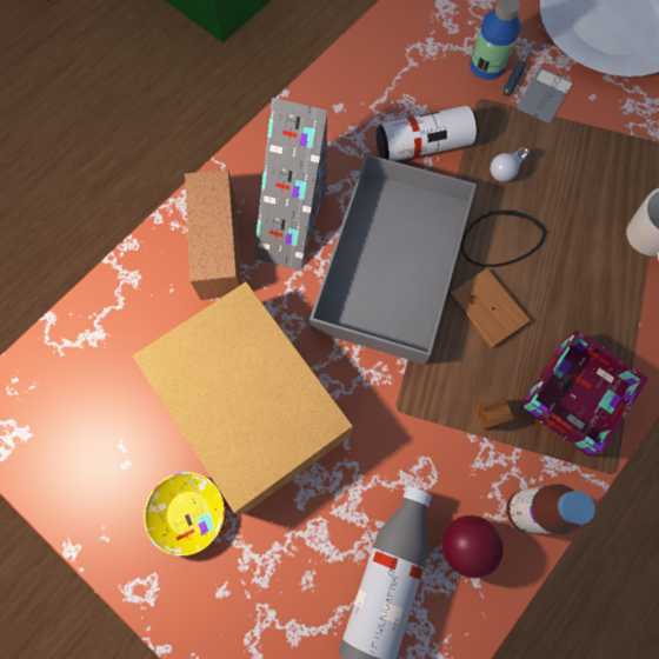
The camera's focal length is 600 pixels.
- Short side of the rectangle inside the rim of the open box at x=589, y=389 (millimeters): 89
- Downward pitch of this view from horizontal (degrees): 72
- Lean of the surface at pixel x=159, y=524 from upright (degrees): 43
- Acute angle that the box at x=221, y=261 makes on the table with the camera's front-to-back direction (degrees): 8
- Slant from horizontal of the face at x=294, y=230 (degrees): 51
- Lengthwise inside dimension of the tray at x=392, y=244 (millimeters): 241
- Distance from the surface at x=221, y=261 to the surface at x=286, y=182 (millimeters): 126
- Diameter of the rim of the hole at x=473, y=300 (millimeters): 13
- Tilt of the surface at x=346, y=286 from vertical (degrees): 90
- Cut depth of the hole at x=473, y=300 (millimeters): 6
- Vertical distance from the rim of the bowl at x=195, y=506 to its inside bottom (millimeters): 23
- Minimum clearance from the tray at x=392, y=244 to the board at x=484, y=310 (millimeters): 7
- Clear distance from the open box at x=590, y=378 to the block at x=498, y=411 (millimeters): 23
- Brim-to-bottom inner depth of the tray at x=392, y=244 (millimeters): 40
